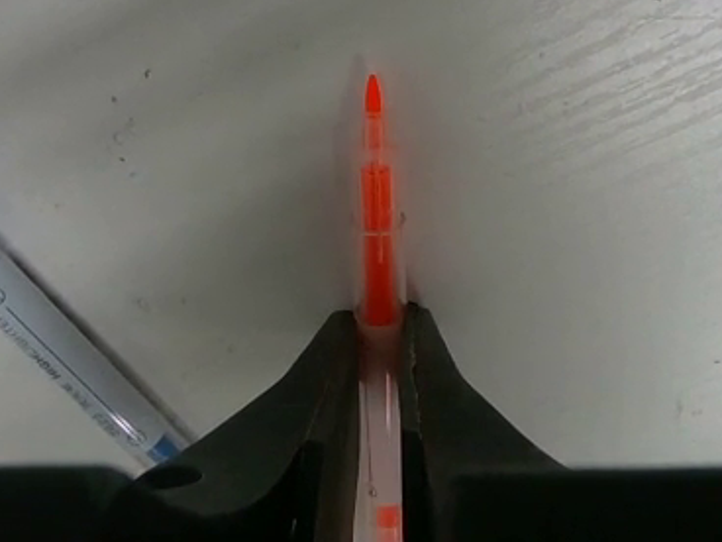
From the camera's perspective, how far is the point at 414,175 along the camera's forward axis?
0.134m

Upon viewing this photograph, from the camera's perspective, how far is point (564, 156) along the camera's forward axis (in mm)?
130

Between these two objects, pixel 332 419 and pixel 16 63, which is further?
pixel 16 63

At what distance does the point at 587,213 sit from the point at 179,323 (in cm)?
8.1

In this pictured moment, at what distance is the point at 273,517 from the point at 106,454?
0.135m

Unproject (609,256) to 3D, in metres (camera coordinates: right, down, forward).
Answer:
(0.046, -0.003, 0.141)

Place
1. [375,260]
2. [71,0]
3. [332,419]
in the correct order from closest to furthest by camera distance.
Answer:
[332,419] < [71,0] < [375,260]

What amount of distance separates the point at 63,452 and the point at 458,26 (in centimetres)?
12.6

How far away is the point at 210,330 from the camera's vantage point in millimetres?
155

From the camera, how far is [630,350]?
0.503ft

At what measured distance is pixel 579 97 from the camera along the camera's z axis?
0.124 m

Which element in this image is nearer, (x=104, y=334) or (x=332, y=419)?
(x=332, y=419)

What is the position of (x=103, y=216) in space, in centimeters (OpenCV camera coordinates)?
(-4.6, -1.0, 14.2)

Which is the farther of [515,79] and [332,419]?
[515,79]

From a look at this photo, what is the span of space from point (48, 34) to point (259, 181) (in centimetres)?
4.1

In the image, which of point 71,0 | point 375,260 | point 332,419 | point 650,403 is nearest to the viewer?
point 332,419

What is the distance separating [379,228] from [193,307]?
0.041 m

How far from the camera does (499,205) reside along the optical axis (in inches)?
5.37

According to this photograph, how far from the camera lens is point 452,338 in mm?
154

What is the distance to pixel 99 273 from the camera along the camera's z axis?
149mm

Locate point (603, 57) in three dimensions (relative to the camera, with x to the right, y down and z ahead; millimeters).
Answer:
(39, -34, 120)

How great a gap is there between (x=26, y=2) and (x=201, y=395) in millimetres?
83

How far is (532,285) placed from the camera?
0.146 m
